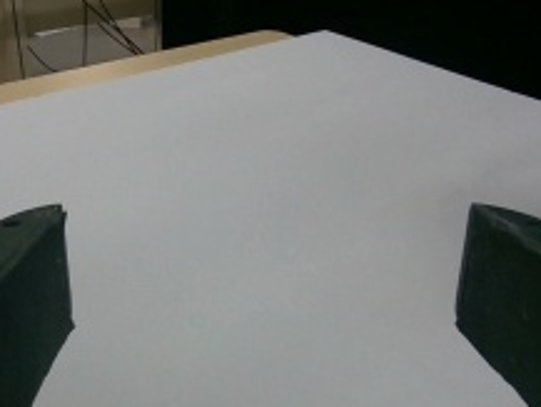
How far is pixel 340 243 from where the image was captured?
12.95 inches

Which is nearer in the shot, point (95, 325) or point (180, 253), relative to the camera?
point (95, 325)

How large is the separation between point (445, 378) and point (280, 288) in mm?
89

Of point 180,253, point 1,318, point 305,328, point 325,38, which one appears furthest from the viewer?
point 325,38

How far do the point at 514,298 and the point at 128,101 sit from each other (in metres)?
0.425

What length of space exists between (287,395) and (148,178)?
0.622 ft

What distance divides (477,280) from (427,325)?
0.191 meters

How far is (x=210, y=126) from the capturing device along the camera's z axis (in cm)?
44.5

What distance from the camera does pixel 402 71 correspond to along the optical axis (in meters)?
0.619

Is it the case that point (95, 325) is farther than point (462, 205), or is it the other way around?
point (462, 205)

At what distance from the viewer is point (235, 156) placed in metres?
0.406

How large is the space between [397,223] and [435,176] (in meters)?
0.080

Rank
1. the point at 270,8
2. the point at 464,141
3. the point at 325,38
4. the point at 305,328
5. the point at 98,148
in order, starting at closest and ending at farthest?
the point at 305,328 < the point at 98,148 < the point at 464,141 < the point at 325,38 < the point at 270,8

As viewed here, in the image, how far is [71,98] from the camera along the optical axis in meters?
0.460

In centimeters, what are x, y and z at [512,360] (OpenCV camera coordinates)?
(3.8, 2.5, 9.0)

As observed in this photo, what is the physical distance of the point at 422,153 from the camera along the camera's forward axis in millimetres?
446

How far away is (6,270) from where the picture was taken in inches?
2.82

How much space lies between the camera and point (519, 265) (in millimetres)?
89

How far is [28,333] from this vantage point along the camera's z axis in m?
0.077

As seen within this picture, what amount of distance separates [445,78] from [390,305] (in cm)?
39.6

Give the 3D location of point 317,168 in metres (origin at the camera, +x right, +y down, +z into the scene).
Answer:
(0.034, -0.026, 0.406)

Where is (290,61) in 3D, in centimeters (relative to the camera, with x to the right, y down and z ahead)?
(2.1, -15.8, 60.6)

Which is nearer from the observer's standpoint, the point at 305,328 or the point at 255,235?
the point at 305,328
